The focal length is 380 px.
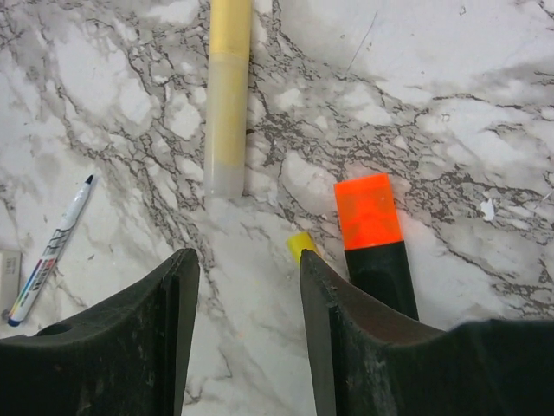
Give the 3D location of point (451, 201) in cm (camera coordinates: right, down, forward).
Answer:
(8.0, -0.3, 17.6)

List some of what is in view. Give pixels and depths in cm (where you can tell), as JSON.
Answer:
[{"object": "yellow cap", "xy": [302, 245]}, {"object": "desk", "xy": [498, 129], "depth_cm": 17.0}]

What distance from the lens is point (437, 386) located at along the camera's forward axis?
0.040 meters

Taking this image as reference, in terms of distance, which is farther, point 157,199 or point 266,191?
point 157,199

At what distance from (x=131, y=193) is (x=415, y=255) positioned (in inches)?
6.99

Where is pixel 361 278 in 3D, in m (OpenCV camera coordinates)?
(0.039, 0.032, 0.174)

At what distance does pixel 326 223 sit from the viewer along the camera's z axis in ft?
0.644

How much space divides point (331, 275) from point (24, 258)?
27.3cm

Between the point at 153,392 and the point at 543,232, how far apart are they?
16.4 cm

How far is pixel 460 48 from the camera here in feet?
0.582

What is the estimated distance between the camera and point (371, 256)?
171mm

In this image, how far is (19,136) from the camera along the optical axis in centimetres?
29.0

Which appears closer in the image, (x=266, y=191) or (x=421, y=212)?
(x=421, y=212)

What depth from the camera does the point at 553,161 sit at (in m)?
0.163

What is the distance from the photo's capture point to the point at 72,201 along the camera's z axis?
10.01 inches

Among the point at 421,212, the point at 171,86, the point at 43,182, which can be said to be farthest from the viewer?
the point at 43,182

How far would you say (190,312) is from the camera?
132 mm

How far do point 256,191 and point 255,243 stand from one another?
1.15 inches
